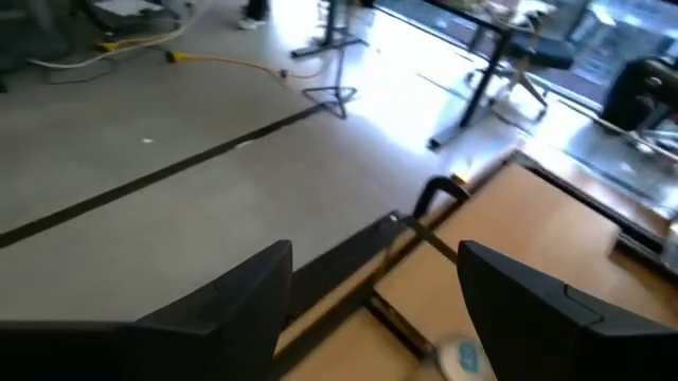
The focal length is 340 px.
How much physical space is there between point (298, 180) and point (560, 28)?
236.4 cm

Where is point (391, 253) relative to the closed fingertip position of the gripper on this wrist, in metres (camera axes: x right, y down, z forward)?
(0.059, 0.065, 0.372)

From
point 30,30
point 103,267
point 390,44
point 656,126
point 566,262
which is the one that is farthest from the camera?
point 390,44

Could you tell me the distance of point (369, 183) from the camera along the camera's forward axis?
1.844m

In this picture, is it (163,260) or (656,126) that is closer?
(163,260)

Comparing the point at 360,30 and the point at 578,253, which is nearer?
the point at 578,253

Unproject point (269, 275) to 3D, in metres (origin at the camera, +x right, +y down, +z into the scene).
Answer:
(-0.017, 0.019, 0.081)

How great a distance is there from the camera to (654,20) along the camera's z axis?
2.469 m

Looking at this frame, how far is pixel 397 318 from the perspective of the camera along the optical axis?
412mm

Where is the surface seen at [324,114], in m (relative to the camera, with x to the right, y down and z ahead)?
(-0.114, -0.514, 2.230)

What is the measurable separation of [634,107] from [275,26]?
9.580ft

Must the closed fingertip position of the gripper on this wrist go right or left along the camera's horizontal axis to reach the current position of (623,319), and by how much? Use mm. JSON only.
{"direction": "right", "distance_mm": 39}

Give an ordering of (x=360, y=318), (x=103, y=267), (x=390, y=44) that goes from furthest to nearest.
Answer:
1. (x=390, y=44)
2. (x=103, y=267)
3. (x=360, y=318)

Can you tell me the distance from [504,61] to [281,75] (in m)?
1.733

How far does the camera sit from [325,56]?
281.5cm

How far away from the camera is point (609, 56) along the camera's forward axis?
273.5 centimetres

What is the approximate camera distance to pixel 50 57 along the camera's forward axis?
86.26 inches

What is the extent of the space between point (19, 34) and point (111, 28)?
1.786ft

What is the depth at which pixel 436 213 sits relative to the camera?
563 millimetres

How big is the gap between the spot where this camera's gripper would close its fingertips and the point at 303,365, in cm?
32.5

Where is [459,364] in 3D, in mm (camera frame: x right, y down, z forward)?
(94, 138, 275)

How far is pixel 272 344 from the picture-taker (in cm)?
8.7

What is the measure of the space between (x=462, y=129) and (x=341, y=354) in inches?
86.99

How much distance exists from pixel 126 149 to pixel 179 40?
131.9 cm

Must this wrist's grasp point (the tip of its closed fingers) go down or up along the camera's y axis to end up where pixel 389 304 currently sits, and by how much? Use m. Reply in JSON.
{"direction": "down", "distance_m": 0.110}

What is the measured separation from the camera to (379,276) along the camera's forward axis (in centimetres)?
43.8
